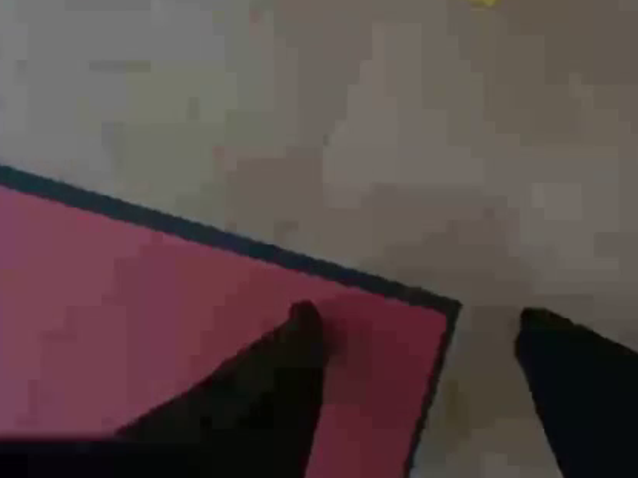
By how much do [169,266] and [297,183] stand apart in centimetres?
3.3

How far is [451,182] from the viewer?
0.329 feet

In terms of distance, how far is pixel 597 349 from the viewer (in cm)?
7.7

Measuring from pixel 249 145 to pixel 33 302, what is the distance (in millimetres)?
59

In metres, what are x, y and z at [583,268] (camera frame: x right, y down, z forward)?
(0.055, 0.006, 0.097)

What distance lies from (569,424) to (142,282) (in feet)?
0.294

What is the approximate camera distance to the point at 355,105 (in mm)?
102

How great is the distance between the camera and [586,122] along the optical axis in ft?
0.316

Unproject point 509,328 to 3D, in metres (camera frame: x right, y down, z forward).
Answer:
(0.040, 0.019, 0.101)

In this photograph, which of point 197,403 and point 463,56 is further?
point 463,56

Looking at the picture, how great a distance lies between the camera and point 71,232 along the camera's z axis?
0.371 feet

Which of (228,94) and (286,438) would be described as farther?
(228,94)

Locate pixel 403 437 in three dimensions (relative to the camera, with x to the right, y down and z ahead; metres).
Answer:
(0.018, 0.043, 0.106)

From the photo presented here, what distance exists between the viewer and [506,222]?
9.9cm

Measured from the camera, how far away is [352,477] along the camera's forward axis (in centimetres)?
10.7

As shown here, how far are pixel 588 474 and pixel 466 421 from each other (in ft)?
0.099

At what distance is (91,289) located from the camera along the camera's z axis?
0.113m

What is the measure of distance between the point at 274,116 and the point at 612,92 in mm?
70

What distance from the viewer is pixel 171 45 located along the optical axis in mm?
106

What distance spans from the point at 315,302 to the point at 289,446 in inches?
1.37
